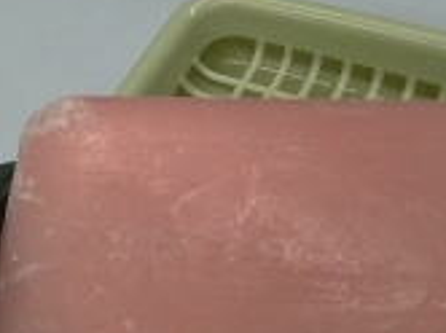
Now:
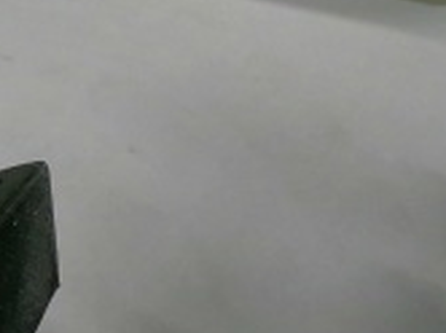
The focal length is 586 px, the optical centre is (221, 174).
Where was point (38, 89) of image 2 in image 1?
out of view
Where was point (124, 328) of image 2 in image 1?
out of view
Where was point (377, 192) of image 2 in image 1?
out of view
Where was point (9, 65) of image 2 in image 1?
out of view
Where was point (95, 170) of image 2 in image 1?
out of view
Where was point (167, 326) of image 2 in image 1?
out of view
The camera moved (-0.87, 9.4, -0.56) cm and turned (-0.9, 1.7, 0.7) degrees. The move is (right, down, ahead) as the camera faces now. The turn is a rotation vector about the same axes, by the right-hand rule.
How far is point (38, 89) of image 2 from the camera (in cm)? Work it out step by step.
Match in image 1: out of view, so can't triangulate
Depth ≈ 16.0 cm
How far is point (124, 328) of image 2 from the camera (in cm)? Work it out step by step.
Match in image 1: out of view, so can't triangulate
Depth ≈ 12.2 cm
